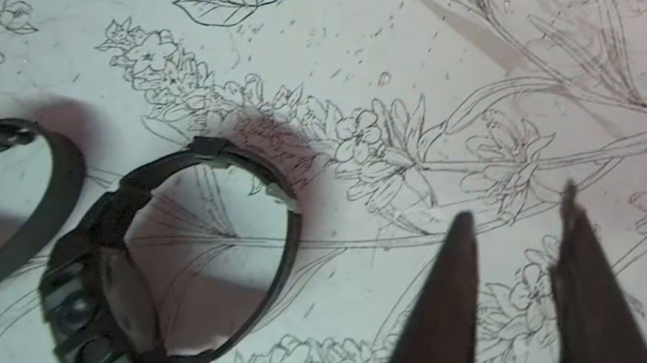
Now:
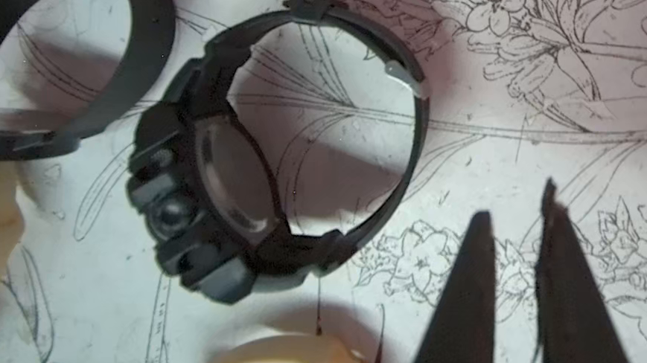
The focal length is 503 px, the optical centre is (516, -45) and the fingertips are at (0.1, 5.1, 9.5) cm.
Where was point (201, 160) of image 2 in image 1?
[103, 277]
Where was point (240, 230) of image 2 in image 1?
[129, 335]
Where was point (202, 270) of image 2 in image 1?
out of view
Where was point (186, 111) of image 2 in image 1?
[96, 236]
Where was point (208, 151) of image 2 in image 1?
[109, 273]
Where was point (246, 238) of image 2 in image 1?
[133, 343]
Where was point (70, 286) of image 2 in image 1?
out of view
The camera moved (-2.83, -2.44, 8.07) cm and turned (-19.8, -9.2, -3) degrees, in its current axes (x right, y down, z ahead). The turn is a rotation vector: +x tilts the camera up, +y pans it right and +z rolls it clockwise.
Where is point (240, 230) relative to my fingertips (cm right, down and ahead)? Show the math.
Match in image 1: (129, 335)
Lens distortion: small
Without the rotation = (129, 335) rotated by (19.8, 9.2, 3) degrees = (280, 78)
Shift in y = 78 − 230 = -152 px
Pixels from centre = 78 − (-45) = 123 px
Depth = (focal length × move down − pixels from centre × move ahead) ÷ shift = (503 × (-2.44) − 123 × 8.07) ÷ (-152) = (-1227.32 − 992.61) ÷ (-152) = -2219.93 ÷ (-152) = 14.6 cm
Right of the camera ≈ -8.0 cm
Down from the camera ≈ 7.5 cm
Offset = (right, down, depth) − fingertips = (-8.0, 7.5, 14.6) − (0.1, 5.1, 9.5) = (-8.1, 2.4, 5.1) cm
Between the fingers? no
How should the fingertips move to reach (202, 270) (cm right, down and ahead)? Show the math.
Match in image 1: out of view, so can't triangulate
Estimated depth ≈ 13.2 cm
Right of the camera ≈ -8.2 cm
Down from the camera ≈ 7.7 cm
Offset = (right, down, depth) − fingertips = (-8.2, 7.7, 13.2) − (0.1, 5.1, 9.5) = (-8.3, 2.6, 3.7) cm
Between the fingers? no
